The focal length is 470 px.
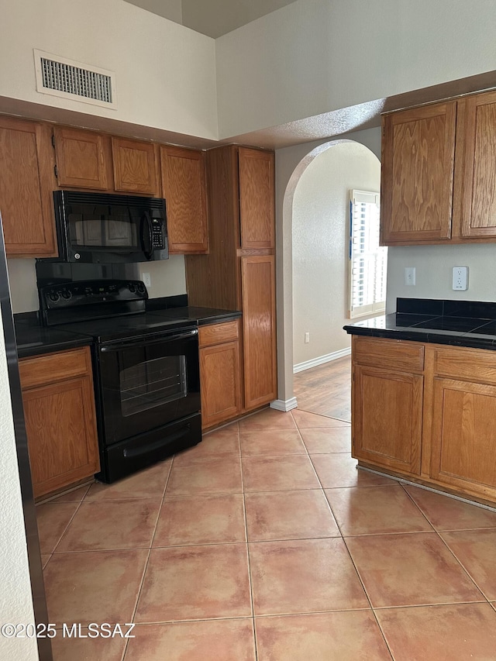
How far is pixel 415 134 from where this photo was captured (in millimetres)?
2617

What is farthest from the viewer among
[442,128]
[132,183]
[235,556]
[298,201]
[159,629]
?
[298,201]

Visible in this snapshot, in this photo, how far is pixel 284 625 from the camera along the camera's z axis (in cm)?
173

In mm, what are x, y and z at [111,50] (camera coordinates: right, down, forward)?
(-771, -1586, 2646)

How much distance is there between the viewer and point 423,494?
8.54ft

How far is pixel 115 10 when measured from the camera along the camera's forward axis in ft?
8.55

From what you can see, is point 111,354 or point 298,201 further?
point 298,201

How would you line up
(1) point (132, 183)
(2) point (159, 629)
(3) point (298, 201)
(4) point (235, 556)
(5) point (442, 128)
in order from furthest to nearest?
(3) point (298, 201) > (1) point (132, 183) > (5) point (442, 128) > (4) point (235, 556) > (2) point (159, 629)

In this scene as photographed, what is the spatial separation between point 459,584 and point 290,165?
2.94 m

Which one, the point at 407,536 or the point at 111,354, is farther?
the point at 111,354

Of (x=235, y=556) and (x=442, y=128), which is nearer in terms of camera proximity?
(x=235, y=556)

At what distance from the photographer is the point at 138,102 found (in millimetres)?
2809

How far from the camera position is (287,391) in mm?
3992

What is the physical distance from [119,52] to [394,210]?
183 cm

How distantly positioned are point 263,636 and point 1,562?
100 cm

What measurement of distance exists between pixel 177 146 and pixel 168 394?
1.79 meters

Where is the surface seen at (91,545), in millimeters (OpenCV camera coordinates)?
(-747, 1030, 2232)

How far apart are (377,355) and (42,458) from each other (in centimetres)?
195

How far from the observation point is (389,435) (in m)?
2.74

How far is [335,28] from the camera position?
2.57 meters

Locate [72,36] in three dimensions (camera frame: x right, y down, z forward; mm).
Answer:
(-931, -1562, 2477)

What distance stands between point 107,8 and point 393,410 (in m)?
2.76

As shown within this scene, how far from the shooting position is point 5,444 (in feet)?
3.78
